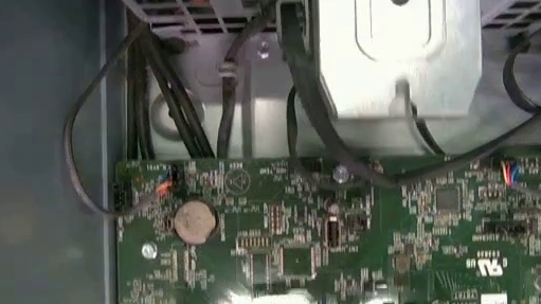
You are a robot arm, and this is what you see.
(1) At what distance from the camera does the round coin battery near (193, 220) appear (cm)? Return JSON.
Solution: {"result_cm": 20.1}
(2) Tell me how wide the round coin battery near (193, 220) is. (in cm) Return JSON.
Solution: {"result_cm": 2.2}
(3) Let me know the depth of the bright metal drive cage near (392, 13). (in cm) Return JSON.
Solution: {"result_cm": 12.4}
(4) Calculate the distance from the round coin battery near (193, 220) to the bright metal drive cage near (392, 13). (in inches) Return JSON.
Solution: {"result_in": 5.1}
